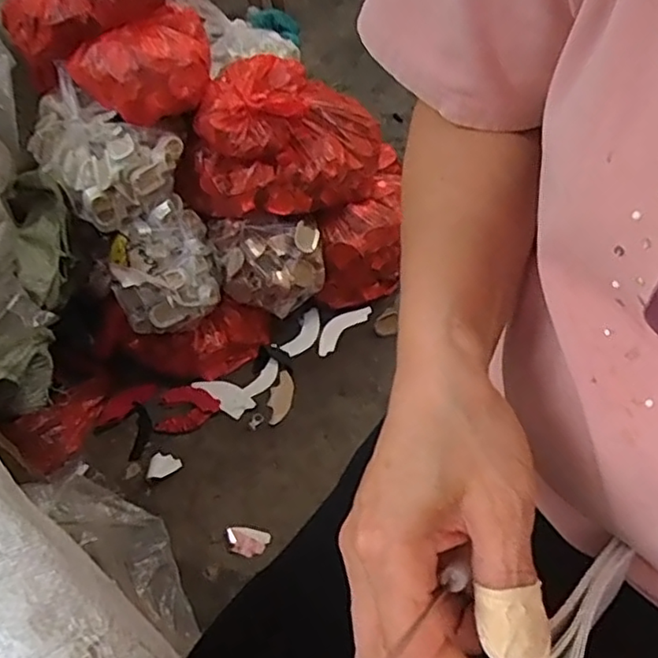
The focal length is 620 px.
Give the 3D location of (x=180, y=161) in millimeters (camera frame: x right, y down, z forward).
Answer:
(-246, -278, 1042)

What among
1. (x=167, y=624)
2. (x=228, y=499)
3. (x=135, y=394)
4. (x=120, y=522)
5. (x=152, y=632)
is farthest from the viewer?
(x=135, y=394)

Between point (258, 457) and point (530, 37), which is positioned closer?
point (530, 37)

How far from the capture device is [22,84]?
0.989 m

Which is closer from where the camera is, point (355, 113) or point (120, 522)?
point (120, 522)

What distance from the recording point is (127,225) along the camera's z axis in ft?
3.360

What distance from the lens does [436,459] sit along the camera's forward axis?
0.207 m

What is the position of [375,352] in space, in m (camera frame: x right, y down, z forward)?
(0.087, 0.044, 1.158)

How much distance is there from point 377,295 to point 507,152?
0.919 m

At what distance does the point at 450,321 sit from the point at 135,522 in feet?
2.551

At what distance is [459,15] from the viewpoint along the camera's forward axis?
25.7 cm

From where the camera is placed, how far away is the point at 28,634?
24.0 cm

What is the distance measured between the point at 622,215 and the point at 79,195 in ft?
3.104

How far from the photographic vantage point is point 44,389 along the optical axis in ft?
3.038

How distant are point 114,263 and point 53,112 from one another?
265 millimetres

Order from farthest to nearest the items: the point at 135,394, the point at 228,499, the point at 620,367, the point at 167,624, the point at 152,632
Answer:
the point at 135,394
the point at 228,499
the point at 167,624
the point at 152,632
the point at 620,367

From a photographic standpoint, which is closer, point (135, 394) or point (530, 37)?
point (530, 37)

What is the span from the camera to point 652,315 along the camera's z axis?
8.12 inches

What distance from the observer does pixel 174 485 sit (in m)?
1.030

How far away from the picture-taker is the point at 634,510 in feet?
0.772

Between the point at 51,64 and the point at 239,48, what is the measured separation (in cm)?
30.7

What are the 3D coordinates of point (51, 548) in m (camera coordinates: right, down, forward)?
(-0.122, 0.097, 0.278)

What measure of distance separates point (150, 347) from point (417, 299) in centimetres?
94.6
